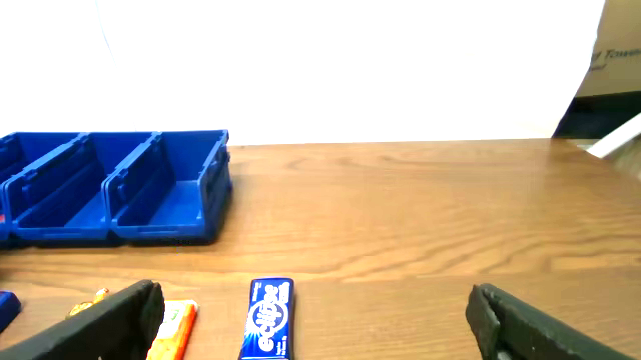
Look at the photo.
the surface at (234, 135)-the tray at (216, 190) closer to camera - the tray at (216, 190)
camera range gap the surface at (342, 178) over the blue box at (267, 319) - 10 inches
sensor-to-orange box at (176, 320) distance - 11 inches
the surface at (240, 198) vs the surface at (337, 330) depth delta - 7 inches
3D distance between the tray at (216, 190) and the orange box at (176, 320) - 6 inches
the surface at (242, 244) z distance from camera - 15 inches
